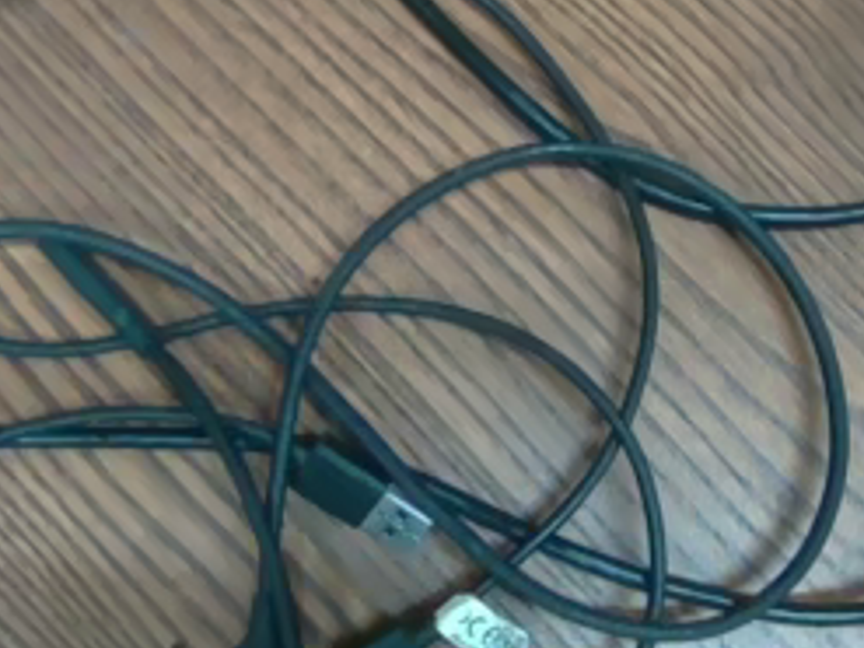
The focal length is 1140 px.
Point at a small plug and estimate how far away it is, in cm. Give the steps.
Location: (341, 485)
Edges: (296, 463), (427, 529)
Apparent span = sqrt((427 - 296)^2 + (529 - 463)^2) = 147 px
True span ≈ 3.1 cm
Distance from the camera = focal length * true span / apparent span = 1140 * 3.1 / 147 = 24.0 cm
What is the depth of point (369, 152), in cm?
26.6
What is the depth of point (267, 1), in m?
0.271
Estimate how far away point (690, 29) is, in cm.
27.7
